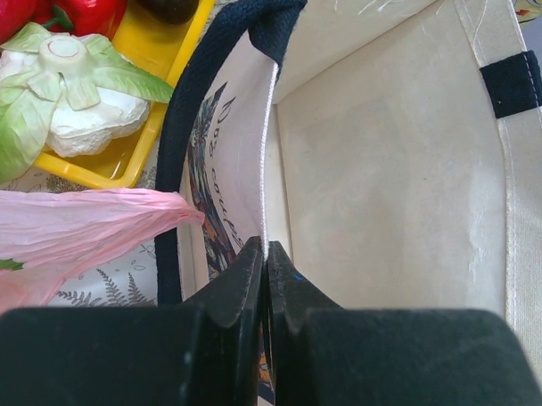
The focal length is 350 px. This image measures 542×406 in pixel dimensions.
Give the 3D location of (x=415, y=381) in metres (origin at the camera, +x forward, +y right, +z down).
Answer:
(0.029, 0.012, 0.015)

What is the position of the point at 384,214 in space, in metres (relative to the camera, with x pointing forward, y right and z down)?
(0.306, 0.099, 0.010)

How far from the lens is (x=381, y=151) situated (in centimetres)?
30.7

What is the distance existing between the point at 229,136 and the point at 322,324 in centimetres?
12.5

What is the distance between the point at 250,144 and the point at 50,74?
20.5 cm

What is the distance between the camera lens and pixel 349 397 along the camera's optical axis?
0.094ft

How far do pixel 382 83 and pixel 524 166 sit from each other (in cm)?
12.3

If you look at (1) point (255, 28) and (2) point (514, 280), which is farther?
(2) point (514, 280)

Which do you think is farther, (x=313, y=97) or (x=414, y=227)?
(x=313, y=97)

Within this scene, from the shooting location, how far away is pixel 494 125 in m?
0.23

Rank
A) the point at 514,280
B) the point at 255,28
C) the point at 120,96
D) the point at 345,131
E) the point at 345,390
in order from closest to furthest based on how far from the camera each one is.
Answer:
the point at 345,390
the point at 255,28
the point at 514,280
the point at 120,96
the point at 345,131

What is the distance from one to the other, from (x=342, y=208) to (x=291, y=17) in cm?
23.7

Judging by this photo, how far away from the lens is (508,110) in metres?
0.22

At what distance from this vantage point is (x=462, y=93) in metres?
0.24

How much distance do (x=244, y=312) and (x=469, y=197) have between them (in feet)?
0.77

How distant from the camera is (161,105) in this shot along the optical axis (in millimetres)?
304

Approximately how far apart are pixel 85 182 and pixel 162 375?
27.8 cm

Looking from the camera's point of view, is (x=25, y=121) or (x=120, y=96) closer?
(x=25, y=121)

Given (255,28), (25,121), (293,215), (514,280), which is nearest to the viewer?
(255,28)

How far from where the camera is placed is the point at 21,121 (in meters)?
0.24

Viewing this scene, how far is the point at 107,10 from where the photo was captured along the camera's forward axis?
0.996 ft

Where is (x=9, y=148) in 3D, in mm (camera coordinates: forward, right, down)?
(242, -185, -39)

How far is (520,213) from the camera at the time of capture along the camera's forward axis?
22.7 centimetres
